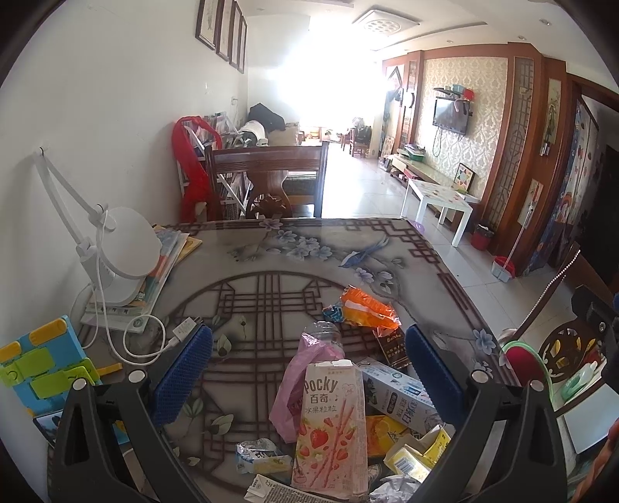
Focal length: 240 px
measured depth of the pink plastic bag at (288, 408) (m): 0.230
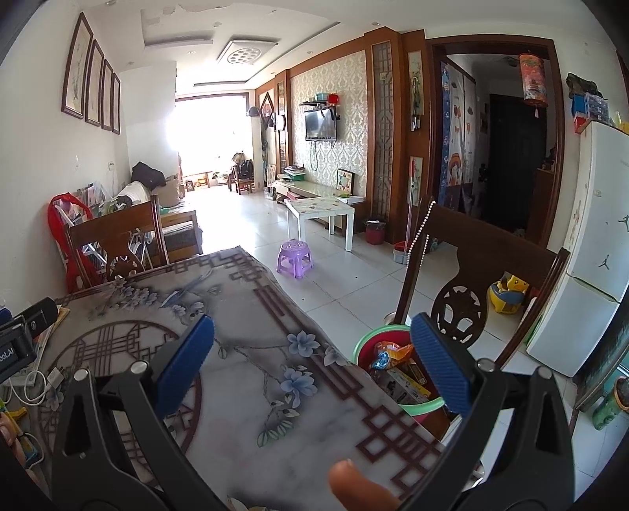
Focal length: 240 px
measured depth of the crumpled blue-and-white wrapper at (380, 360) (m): 0.498
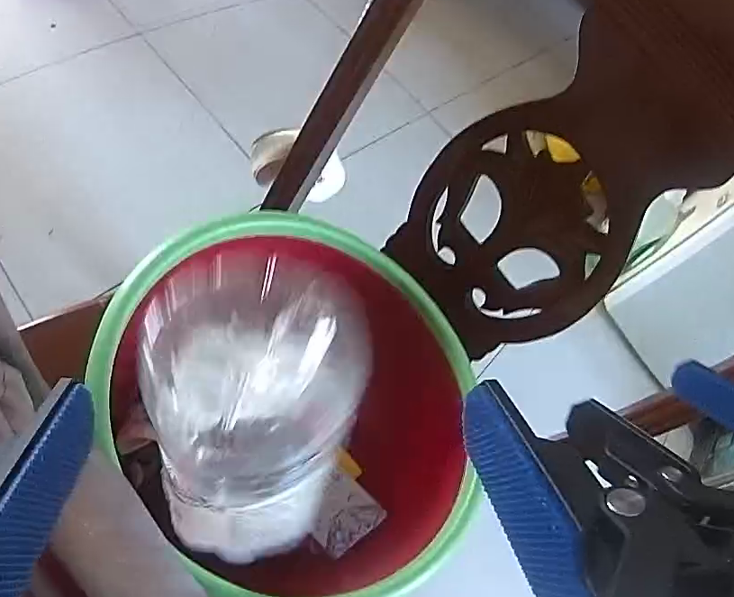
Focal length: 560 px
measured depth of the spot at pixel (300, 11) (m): 1.520
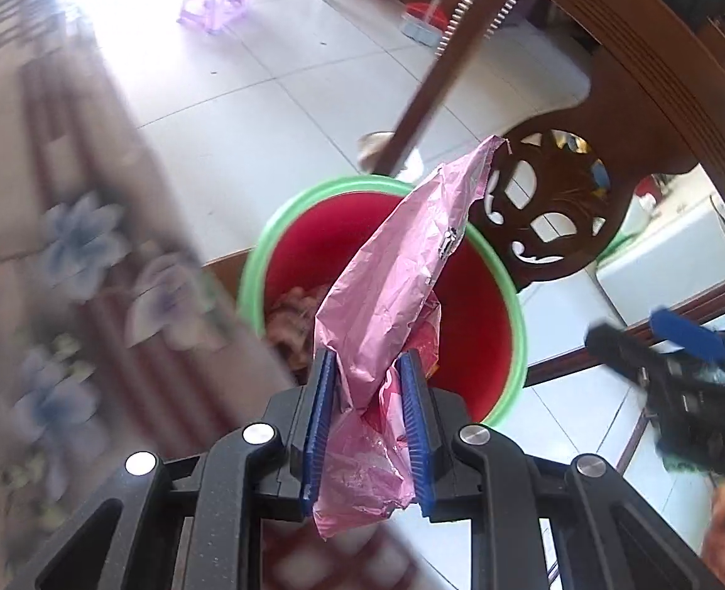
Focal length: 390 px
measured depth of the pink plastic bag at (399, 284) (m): 0.122
